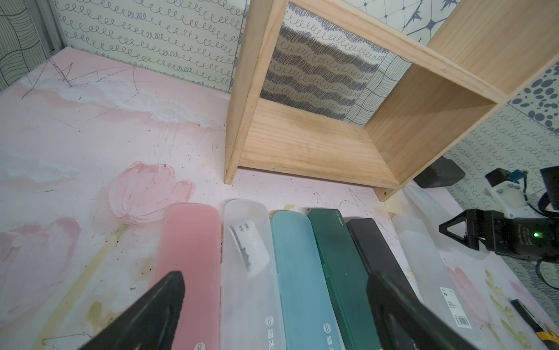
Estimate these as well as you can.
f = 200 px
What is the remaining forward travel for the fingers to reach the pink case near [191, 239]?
To be level with the pink case near [191, 239], the gripper must still advance 13.4 centimetres.

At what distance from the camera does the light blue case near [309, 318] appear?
The distance from the camera to the light blue case near [309, 318] is 25.5 centimetres.

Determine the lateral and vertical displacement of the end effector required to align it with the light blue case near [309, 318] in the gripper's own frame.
For a straight-on approach to the light blue case near [309, 318], shift the end effector 4.4 centimetres right and 18.9 centimetres down.

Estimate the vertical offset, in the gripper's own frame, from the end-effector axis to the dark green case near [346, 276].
The TCP, moving up or down in the gripper's own frame to center on the dark green case near [346, 276], needs to go 18.6 centimetres down.

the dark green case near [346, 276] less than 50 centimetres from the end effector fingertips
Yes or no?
yes

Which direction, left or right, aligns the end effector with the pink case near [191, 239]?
In this image, the pink case near [191, 239] sits on the gripper's left.

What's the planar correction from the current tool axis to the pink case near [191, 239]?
The in-plane displacement from the gripper axis to the pink case near [191, 239] amounts to 11.4 centimetres left and 10.9 centimetres down.

